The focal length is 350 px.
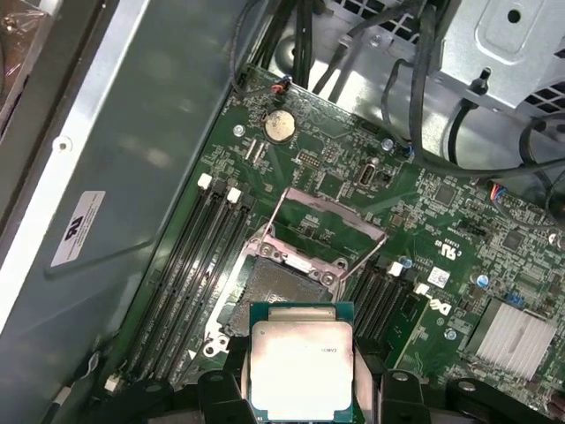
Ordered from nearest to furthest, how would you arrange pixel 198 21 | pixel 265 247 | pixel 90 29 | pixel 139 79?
pixel 90 29 → pixel 139 79 → pixel 198 21 → pixel 265 247

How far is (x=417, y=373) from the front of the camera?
9.84 inches

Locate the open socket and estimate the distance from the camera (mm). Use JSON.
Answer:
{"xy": [278, 286], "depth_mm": 242}

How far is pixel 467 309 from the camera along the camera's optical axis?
0.246 metres

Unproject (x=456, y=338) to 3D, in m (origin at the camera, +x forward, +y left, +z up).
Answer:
(0.249, -0.126, -0.088)

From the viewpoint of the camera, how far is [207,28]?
154mm

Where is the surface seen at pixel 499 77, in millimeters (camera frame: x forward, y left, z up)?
(158, -99, 63)

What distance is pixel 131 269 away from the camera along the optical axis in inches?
8.61

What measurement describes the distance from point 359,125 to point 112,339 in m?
0.228

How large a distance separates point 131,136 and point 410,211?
0.611 feet

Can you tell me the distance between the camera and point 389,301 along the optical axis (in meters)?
0.241

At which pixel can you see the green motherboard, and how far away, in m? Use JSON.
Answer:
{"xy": [424, 222], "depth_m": 0.244}

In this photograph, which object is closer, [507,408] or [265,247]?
[507,408]

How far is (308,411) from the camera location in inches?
5.63

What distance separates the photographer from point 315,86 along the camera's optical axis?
248 mm

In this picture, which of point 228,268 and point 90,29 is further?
point 228,268

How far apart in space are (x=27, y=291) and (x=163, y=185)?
0.098 metres

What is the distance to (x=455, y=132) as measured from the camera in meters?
0.243

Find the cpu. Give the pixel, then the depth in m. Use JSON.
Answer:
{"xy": [300, 362], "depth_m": 0.141}

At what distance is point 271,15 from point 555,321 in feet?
0.989
